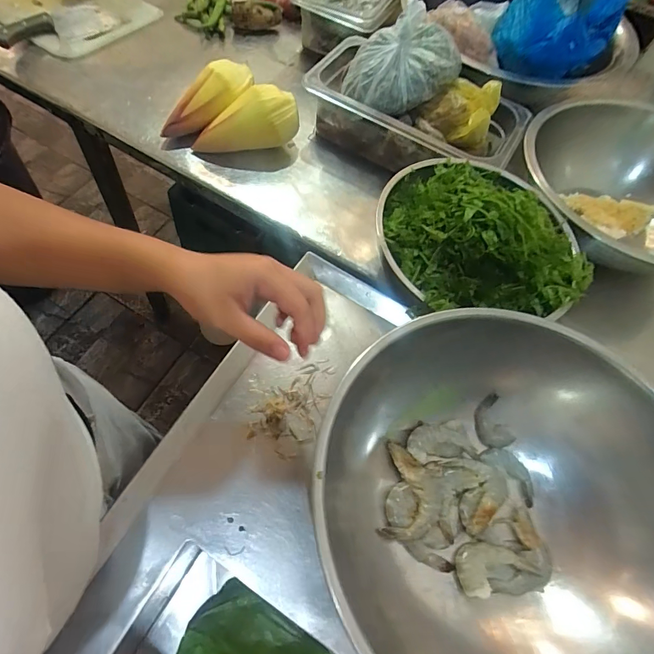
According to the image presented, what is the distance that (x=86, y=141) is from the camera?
70.1 centimetres

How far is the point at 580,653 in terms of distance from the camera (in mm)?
310

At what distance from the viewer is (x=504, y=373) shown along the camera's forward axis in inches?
14.41

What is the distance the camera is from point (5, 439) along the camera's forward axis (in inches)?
6.38

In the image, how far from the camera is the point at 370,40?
64.1 cm

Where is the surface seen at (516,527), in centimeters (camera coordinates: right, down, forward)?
(17.3, 18.8, 40.7)

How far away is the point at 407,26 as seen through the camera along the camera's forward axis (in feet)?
2.003

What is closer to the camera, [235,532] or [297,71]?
[235,532]

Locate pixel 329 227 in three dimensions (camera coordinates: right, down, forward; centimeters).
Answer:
(-0.1, -15.6, 62.2)

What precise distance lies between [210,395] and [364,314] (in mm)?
202

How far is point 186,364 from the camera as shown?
4.268 ft

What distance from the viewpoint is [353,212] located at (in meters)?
0.634

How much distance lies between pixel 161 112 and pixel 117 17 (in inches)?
11.63

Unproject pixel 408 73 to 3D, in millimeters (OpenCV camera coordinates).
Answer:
(117, -380, 613)

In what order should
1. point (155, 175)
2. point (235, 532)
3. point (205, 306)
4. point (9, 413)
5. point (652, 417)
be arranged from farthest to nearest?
point (155, 175) > point (235, 532) > point (652, 417) > point (205, 306) > point (9, 413)

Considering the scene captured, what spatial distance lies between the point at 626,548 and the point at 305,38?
38.05 inches

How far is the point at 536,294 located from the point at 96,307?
1.371m

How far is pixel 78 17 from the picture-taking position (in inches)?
28.19

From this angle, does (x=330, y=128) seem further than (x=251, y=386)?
Yes

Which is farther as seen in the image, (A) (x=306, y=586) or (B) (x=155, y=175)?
(B) (x=155, y=175)

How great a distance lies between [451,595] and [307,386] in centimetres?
22.3

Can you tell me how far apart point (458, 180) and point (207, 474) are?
1.465ft

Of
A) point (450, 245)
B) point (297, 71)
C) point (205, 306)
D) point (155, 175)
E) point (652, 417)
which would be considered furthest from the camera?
point (155, 175)
